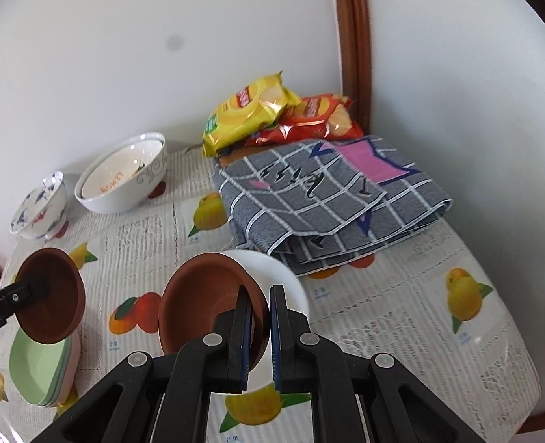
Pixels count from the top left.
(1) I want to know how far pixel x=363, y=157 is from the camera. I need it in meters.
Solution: Around 0.312 m.
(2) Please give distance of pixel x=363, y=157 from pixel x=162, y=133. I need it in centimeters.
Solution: Around 40.6 cm.
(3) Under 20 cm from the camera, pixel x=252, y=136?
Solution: no
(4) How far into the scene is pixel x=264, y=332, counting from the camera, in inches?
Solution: Its depth is about 3.8 in.
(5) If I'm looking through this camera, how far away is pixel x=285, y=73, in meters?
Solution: About 0.467 m from the camera.
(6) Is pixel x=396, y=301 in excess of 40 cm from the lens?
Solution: no
